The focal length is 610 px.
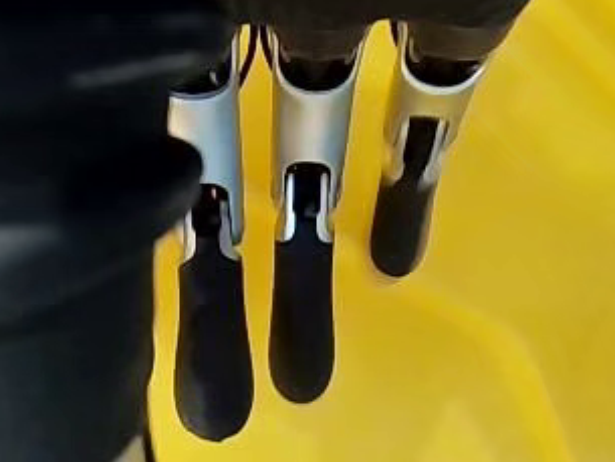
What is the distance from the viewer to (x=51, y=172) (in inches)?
1.89

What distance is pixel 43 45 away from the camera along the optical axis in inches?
1.71

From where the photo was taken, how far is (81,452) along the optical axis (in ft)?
0.19

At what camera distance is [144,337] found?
62mm

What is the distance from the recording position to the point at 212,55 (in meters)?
0.06

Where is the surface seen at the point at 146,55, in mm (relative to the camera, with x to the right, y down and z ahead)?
(-14, -15, 50)

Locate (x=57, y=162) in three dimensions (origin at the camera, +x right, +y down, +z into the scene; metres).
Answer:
(-0.020, -0.006, 0.048)

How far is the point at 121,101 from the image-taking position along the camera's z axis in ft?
0.17

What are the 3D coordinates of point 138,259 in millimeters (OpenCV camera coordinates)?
(-16, 3, 56)

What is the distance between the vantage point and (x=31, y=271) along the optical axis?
0.159 ft

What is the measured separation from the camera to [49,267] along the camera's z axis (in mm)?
49

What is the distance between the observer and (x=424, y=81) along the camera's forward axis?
0.12m
